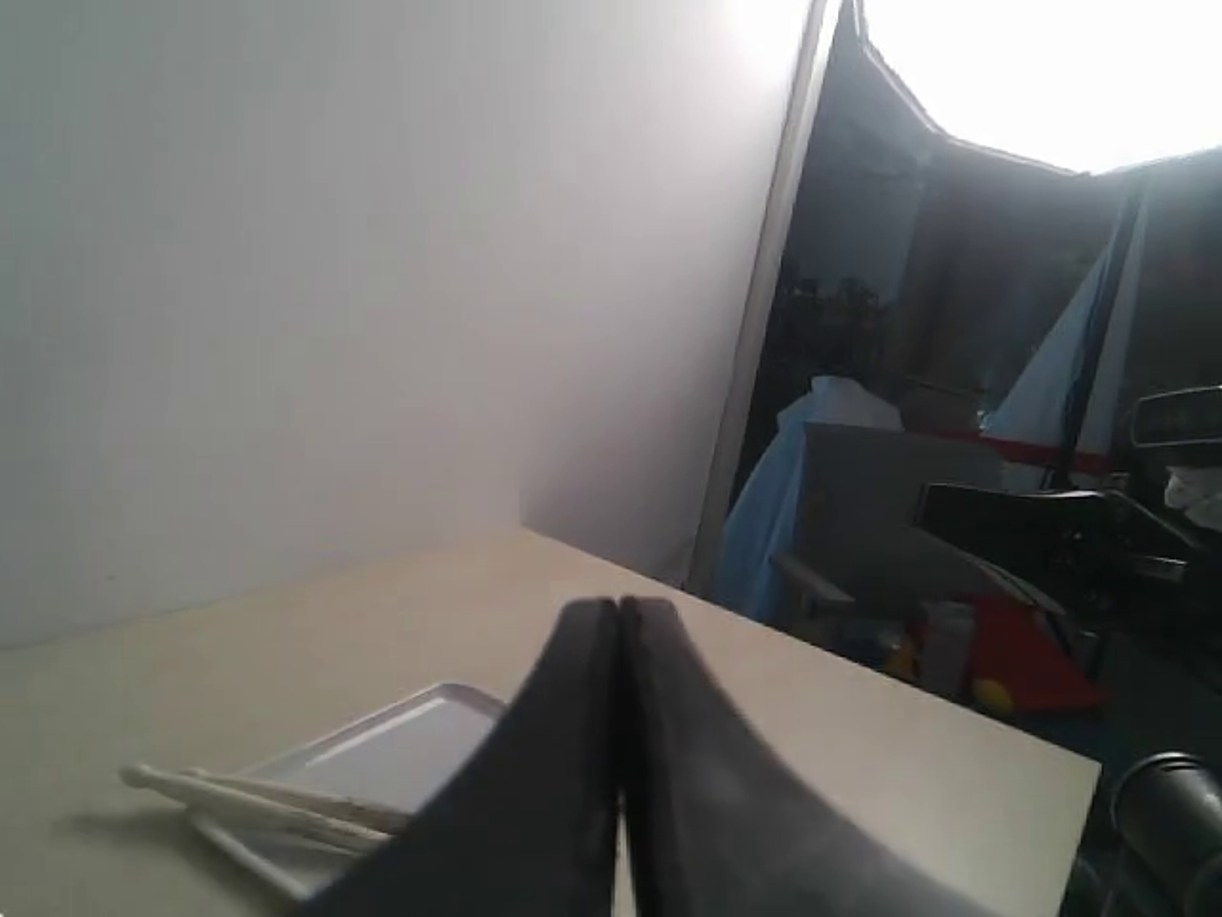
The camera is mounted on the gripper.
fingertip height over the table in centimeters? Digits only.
33.5

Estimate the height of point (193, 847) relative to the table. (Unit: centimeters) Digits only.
0.0

